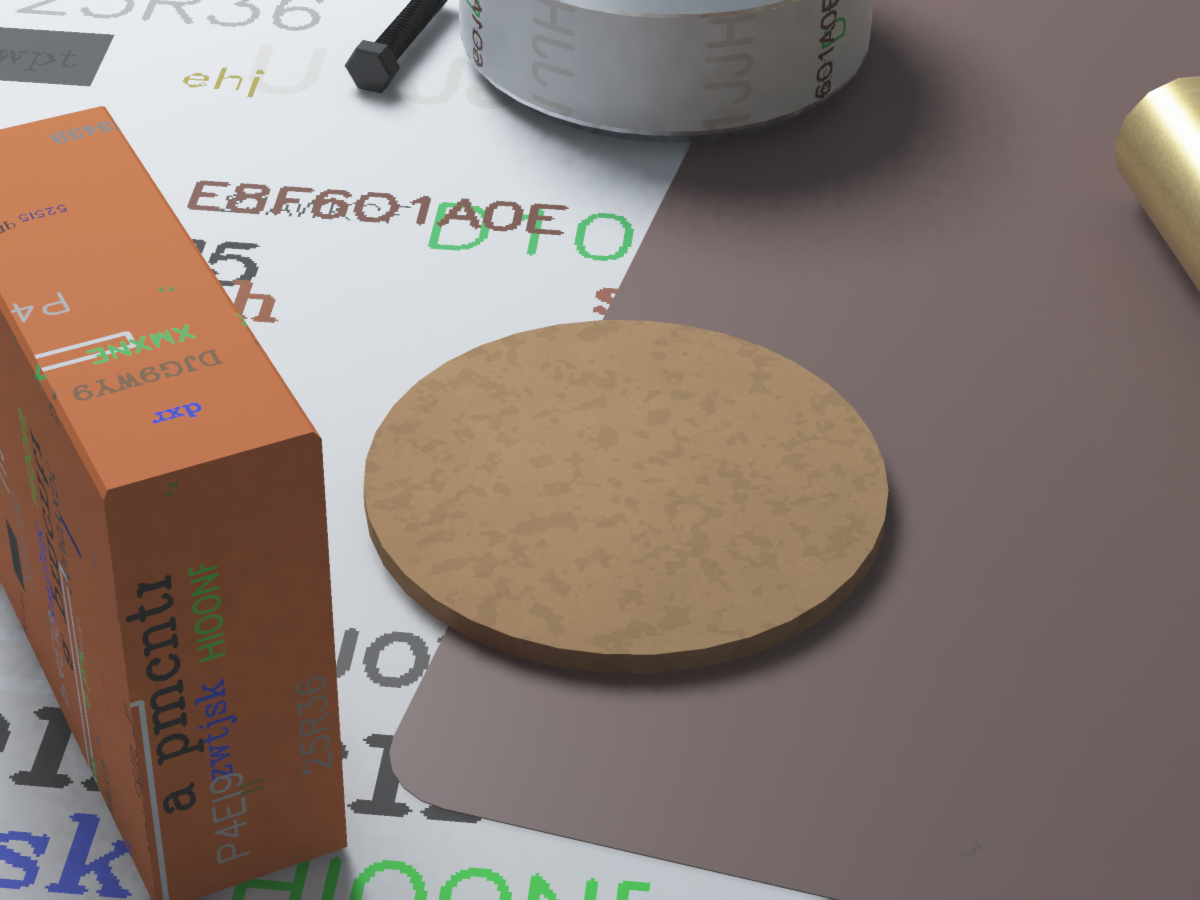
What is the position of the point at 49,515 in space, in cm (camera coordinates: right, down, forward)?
(-7.5, 0.9, 36.6)

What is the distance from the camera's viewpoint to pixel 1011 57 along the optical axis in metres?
0.558

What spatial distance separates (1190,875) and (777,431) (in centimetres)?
11.0

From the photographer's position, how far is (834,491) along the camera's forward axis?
44.1cm

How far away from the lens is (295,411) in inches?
13.36

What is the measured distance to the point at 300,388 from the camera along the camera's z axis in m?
0.467

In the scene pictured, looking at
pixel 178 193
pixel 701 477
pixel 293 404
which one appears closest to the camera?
pixel 293 404

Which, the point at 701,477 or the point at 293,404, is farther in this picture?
the point at 701,477

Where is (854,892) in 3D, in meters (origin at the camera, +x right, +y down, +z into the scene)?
(0.036, 0.062, 0.379)

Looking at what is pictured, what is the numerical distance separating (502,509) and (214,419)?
10.5cm

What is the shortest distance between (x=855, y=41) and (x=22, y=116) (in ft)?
0.547

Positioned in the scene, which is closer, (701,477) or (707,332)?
(701,477)

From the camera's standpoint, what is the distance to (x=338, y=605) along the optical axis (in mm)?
424

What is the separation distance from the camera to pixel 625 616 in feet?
1.368

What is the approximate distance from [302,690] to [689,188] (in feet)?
0.611

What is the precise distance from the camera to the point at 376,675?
0.412 metres

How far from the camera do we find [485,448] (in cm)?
44.9
